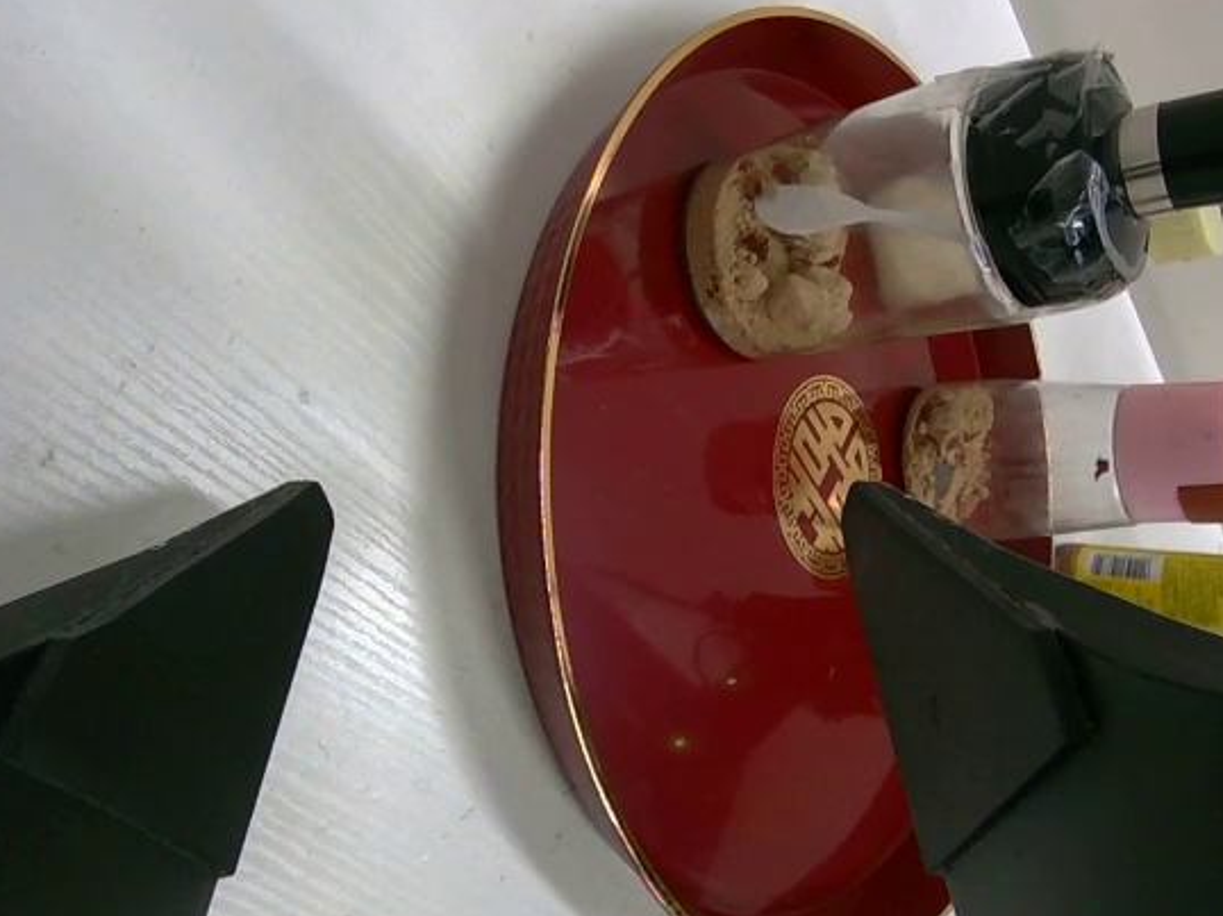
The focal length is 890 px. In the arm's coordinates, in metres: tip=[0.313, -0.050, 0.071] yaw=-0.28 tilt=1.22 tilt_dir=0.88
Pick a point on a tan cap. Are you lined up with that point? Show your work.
Tan cap: pixel (1196, 232)
Going straight down, the gripper lands at: (387, 511)
Gap right in the picture ≈ 0.214 m
Gap up in the picture ≈ 0.089 m
Picture right, in the arm's axes = (cos(yaw), sin(yaw)) = (cos(-0.28), sin(-0.28)) = (0.961, -0.276)
Picture up, in the arm's axes = (-sin(yaw), cos(yaw)) = (0.276, 0.961)
Move = gap right · picture right + gap up · picture up = 0.214 · (0.961, -0.276) + 0.089 · (0.276, 0.961) = (0.230, 0.026) m
Goal = tip + move = (0.313, -0.050) + (0.230, 0.026) = (0.543, -0.024) m
Distance to move = √(0.230² + 0.026²) = 0.231 m
Lined up (within 0.02 m)? 0.231 ≥ 0.02, so no
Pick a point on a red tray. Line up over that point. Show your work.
Red tray: pixel (689, 635)
Going straight down, the gripper lands at: (387, 511)
Gap right in the picture ≈ 0.096 m
Gap up in the picture ≈ -0.033 m
Picture right, in the arm's axes = (cos(yaw), sin(yaw)) = (cos(-0.28), sin(-0.28)) = (0.961, -0.276)
Picture up, in the arm's axes = (-sin(yaw), cos(yaw)) = (0.276, 0.961)
Move = gap right · picture right + gap up · picture up = 0.096 · (0.961, -0.276) + (-0.033) · (0.276, 0.961) = (0.083, -0.058) m
Goal = tip + move = (0.313, -0.050) + (0.083, -0.058) = (0.396, -0.108) m
Distance to move = √(0.083² + (-0.058)²) = 0.101 m
Already lined up (within 0.02 m)? 0.101 ≥ 0.02, so no
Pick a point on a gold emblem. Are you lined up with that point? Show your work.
Gold emblem: pixel (826, 448)
Going straight down, the gripper lands at: (387, 511)
Gap right in the picture ≈ 0.168 m
Gap up in the picture ≈ 0.026 m
Picture right, in the arm's axes = (cos(yaw), sin(yaw)) = (cos(-0.28), sin(-0.28)) = (0.961, -0.276)
Picture up, in the arm's axes = (-sin(yaw), cos(yaw)) = (0.276, 0.961)
Move = gap right · picture right + gap up · picture up = 0.168 · (0.961, -0.276) + 0.026 · (0.276, 0.961) = (0.169, -0.021) m
Goal = tip + move = (0.313, -0.050) + (0.169, -0.021) = (0.482, -0.071) m
Distance to move = √(0.169² + (-0.021)²) = 0.170 m
Lined up (within 0.02 m)? 0.170 ≥ 0.02, so no
